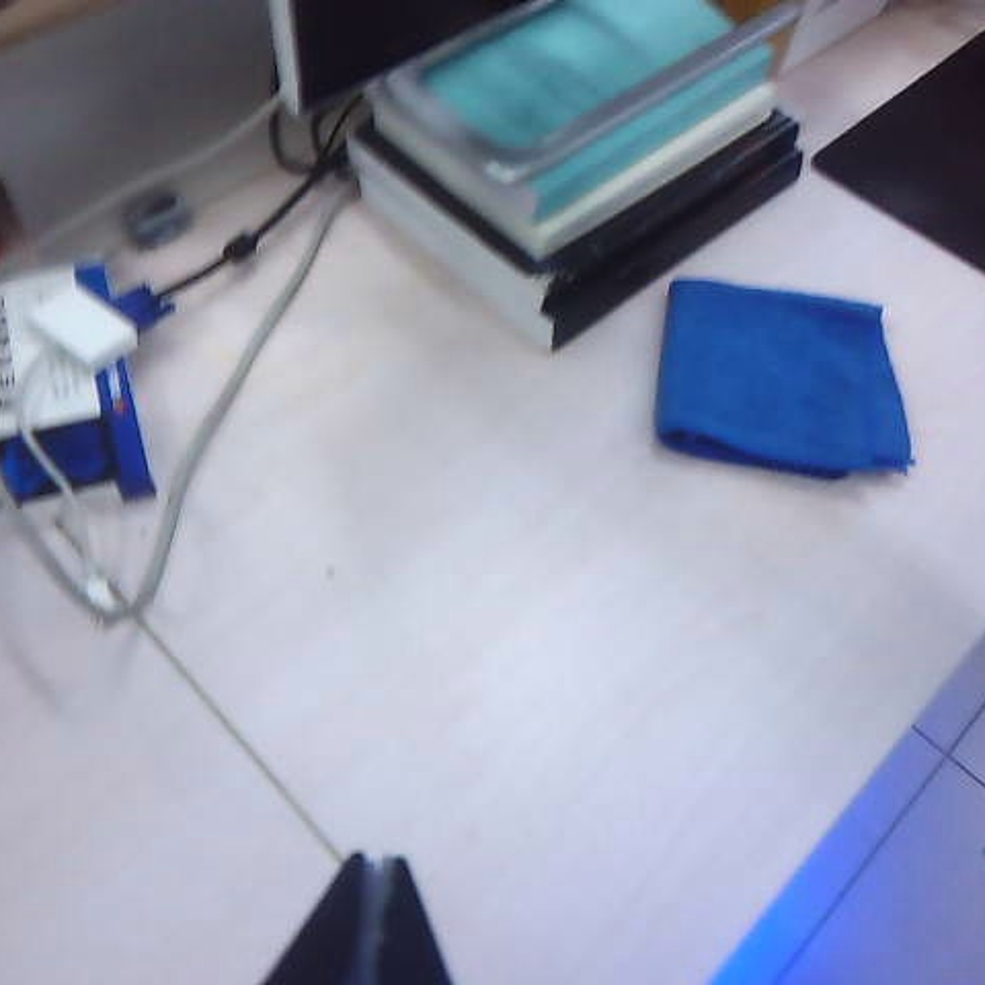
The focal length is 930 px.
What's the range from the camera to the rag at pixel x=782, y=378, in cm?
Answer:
Approximately 64.1 centimeters.
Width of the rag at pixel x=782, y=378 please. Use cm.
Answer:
Somewhere near 16.5 centimeters.
